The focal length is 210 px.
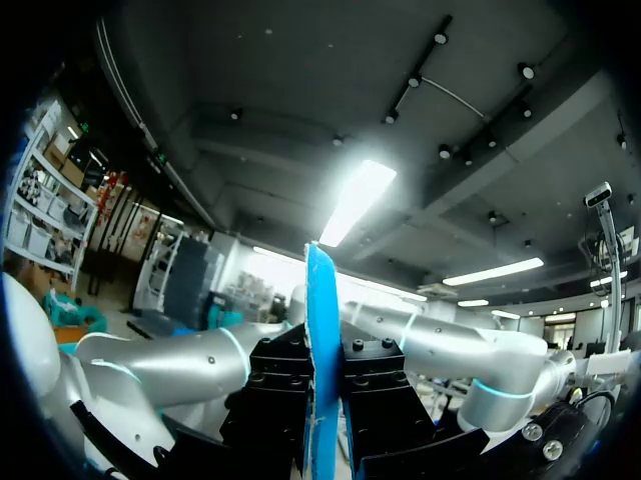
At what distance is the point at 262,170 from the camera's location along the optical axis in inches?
114.54

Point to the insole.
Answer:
(321, 330)

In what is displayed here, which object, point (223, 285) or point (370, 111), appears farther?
point (223, 285)

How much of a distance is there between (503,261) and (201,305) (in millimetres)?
4115

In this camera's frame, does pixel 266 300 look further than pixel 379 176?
Yes

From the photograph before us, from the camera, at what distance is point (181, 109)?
1.77 m

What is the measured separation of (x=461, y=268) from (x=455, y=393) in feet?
9.91

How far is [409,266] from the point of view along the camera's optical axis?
4589 mm

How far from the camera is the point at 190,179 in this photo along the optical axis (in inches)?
109.12

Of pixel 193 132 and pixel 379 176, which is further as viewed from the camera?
pixel 193 132

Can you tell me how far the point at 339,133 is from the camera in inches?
82.26

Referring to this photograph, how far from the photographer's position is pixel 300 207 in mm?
3599

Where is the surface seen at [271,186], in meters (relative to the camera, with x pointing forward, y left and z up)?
(3.252, 0.884, 0.965)

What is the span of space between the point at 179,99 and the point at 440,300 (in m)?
6.63

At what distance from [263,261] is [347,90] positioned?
13.560ft

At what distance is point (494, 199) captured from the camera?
7.002 ft

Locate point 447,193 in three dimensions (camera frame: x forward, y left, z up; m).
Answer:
(1.994, -1.311, 0.575)

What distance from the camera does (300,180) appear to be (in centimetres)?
290.1
